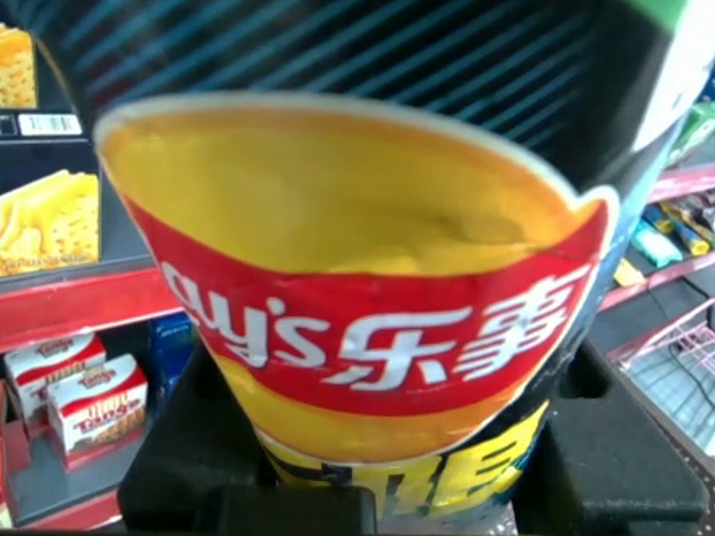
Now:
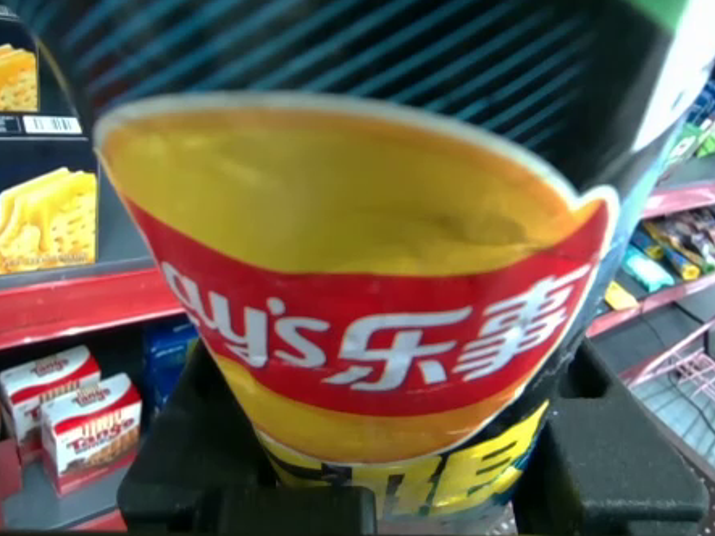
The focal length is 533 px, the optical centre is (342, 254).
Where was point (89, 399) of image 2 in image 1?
[95, 381]
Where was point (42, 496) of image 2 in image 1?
[51, 470]
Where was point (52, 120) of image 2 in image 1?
[50, 118]
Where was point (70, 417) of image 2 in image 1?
[76, 399]
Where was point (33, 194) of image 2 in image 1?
[31, 197]
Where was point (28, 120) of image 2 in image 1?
[24, 119]
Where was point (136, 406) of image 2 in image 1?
[142, 387]
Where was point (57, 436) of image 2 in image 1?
[63, 418]
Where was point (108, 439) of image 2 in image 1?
[115, 419]
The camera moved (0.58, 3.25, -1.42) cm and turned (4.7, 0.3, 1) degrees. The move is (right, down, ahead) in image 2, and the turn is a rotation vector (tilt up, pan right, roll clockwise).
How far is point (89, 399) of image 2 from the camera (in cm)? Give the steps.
Same point in image 1: (95, 381)
Lens distortion: small
Without the rotation = (95, 381) rotated by (-4.7, -0.3, -1) degrees = (88, 433)
Shift in y = 433 - 399 = 34 px
Pixels from centre = 433 - 254 = 179 px
Depth = (focal length · move down - pixels from centre · move ahead) / shift = (533 · 3.25 - 179 · (-1.42)) / 34 = (1732.25 - (-254.18)) / 34 = 1986.43 / 34 = 58.4 cm
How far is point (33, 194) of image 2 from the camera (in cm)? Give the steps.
Same point in image 1: (31, 197)
Lens distortion: small
Without the rotation = (31, 197) rotated by (-4.7, -0.3, -1) degrees = (28, 246)
Shift in y = 246 - 194 = 52 px
Pixels from centre = 246 - 254 = -8 px
Depth = (focal length · move down - pixels from centre · move ahead) / shift = (533 · 3.25 - (-8) · (-1.42)) / 52 = (1732.25 - 11.36) / 52 = 1720.89 / 52 = 33.1 cm
